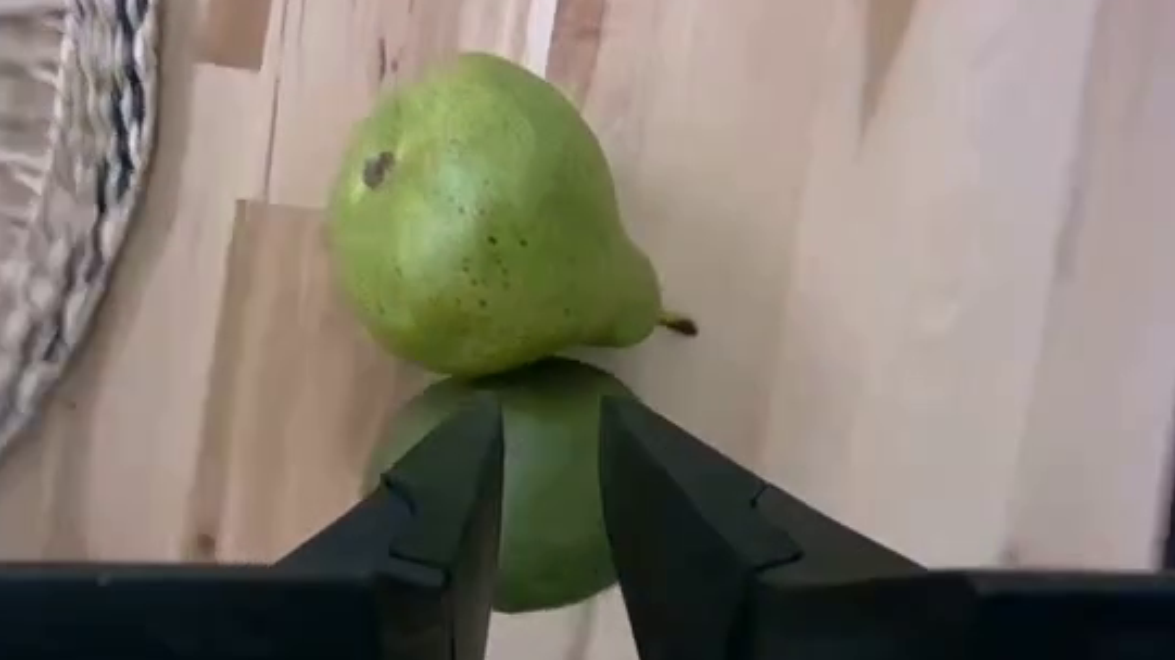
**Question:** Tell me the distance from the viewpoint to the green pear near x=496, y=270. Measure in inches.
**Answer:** 6 inches

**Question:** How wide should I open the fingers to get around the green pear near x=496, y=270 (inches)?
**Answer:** 3 inches

